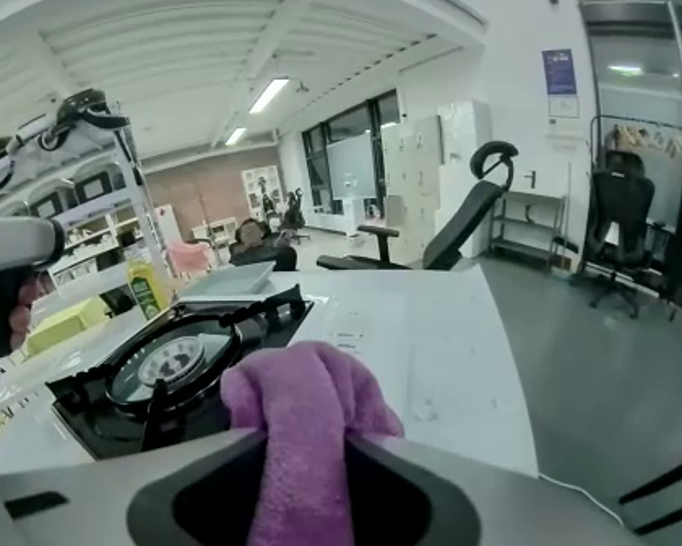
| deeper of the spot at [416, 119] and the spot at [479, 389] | the spot at [416, 119] |
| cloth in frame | yes |
